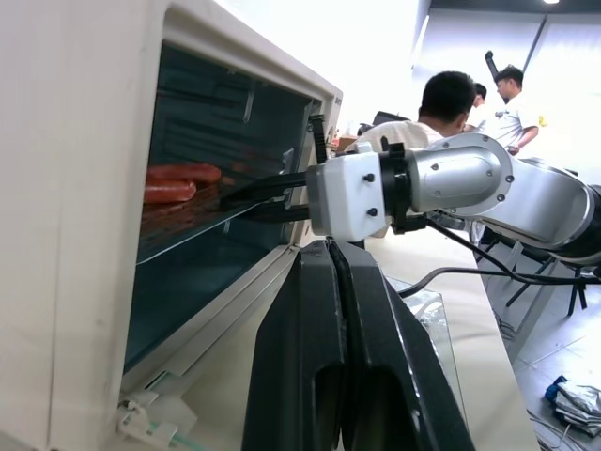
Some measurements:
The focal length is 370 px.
Prompt: what is distance of the spot at [537, 217] to the camera
[A] 26.4 centimetres [B] 14.9 centimetres
Response: [A] 26.4 centimetres

Prompt: Of the spot at [276, 189] and the spot at [315, 196], which sits deeper in the scene?
[A] the spot at [315, 196] [B] the spot at [276, 189]
Response: [B] the spot at [276, 189]

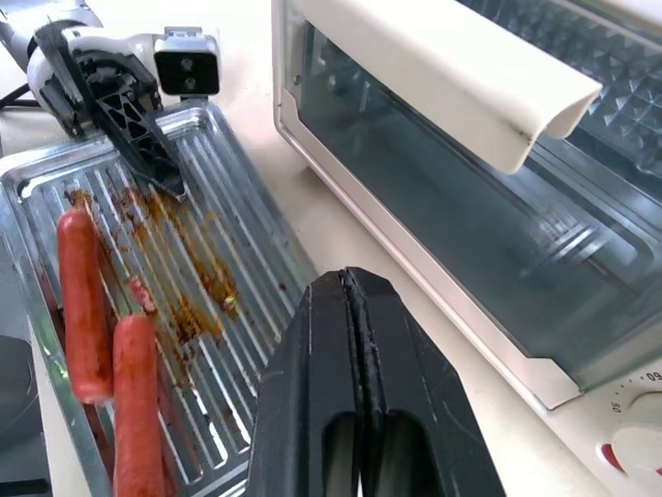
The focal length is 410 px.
Prompt: what is distance of the spot at [308, 147] to the camera
[A] 13.9 centimetres [B] 64.8 centimetres [C] 30.0 centimetres
Response: [C] 30.0 centimetres

Prompt: Of the spot at [533, 137] and the spot at [409, 272], which sits deeper in the scene?
[A] the spot at [533, 137] [B] the spot at [409, 272]
Response: [B] the spot at [409, 272]

